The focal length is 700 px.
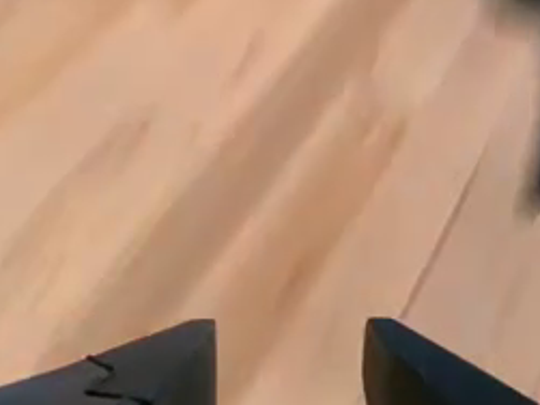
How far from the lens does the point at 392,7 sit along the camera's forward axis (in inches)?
18.95

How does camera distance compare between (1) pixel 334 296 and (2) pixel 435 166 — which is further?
(2) pixel 435 166

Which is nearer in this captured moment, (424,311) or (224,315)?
(224,315)

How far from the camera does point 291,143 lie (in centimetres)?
39.4

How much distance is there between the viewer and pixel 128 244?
0.333 meters

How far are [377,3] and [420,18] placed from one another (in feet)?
0.102

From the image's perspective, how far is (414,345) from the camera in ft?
0.309

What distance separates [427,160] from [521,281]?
0.086 metres

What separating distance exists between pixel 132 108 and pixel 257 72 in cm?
8.2

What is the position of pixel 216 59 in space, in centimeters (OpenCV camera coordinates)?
(-3.2, -8.4, 41.4)

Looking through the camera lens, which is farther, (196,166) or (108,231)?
(196,166)

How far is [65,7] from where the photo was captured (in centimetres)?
40.4

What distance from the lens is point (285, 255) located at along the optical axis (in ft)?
1.162

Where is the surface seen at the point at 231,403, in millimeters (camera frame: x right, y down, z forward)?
(-17, 89, 305)

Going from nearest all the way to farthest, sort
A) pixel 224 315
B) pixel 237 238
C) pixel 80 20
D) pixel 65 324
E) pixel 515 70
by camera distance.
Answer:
pixel 65 324 < pixel 224 315 < pixel 237 238 < pixel 80 20 < pixel 515 70

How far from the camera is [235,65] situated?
16.32 inches

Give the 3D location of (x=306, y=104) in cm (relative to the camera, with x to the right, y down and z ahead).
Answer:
(2.1, -5.7, 41.4)

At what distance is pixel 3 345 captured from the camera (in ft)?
0.954

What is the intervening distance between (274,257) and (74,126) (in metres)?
0.125

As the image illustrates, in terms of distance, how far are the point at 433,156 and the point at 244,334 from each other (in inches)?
6.60

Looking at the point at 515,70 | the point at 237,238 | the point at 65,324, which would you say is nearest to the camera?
the point at 65,324

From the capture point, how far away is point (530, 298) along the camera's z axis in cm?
38.0

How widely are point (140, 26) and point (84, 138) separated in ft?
0.296
